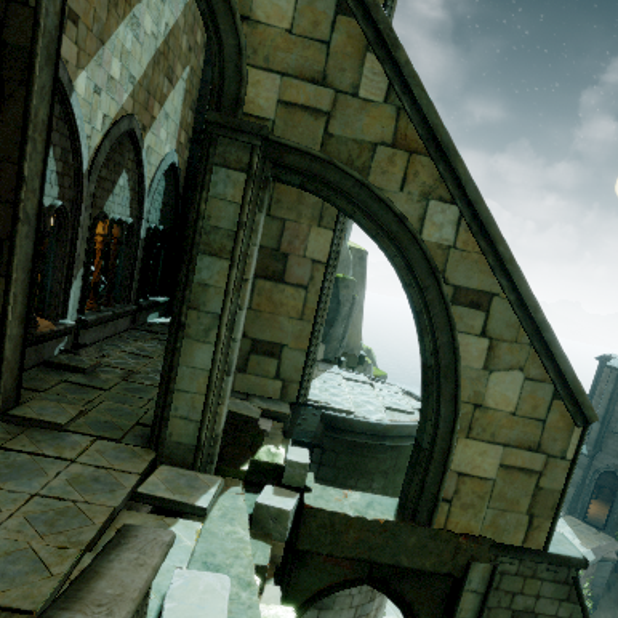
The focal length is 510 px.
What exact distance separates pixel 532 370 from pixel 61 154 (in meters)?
9.28

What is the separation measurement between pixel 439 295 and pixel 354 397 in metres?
7.04

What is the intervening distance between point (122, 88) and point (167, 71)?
3.33 meters

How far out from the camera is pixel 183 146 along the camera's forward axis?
60.8ft

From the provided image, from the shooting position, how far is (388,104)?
6.91 meters

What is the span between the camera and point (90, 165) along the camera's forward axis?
11542mm

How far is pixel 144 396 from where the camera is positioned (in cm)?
989

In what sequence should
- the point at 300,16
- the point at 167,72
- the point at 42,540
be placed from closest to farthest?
the point at 42,540 → the point at 300,16 → the point at 167,72

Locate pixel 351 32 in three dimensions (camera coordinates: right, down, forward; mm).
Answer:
(565, -3412, 6830)

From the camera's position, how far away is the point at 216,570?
5.37 metres

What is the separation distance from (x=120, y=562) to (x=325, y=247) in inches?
349

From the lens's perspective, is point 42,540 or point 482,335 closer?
point 42,540

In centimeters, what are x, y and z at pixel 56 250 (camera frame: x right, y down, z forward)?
(-504, -111, 1087)

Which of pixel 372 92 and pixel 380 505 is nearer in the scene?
pixel 372 92

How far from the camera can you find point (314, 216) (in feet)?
36.7

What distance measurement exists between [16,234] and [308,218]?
18.5 feet

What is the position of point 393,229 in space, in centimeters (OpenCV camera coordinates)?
(117, -104, 709)

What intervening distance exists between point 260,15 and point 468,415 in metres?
5.95

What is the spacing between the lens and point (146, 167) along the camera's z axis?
14.9 m

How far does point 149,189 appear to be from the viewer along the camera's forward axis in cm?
1564

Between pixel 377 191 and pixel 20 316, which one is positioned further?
pixel 20 316

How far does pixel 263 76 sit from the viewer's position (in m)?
6.87

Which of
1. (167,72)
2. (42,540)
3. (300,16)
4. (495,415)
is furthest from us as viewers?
(167,72)
